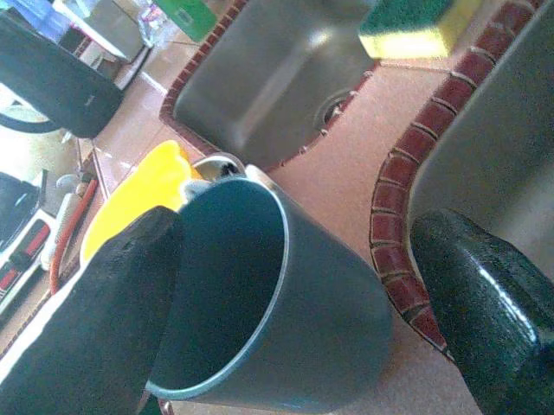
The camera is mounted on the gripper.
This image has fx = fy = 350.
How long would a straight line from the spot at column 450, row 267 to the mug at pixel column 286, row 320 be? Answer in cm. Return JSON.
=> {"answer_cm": 4.5}
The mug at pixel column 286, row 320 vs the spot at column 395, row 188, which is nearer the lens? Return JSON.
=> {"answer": "mug at pixel column 286, row 320"}
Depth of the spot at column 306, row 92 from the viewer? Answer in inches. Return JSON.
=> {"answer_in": 23.6}
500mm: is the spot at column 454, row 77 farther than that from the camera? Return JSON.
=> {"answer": false}
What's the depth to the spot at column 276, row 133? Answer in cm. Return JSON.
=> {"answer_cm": 59.9}
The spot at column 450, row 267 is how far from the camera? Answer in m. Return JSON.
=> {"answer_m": 0.079}
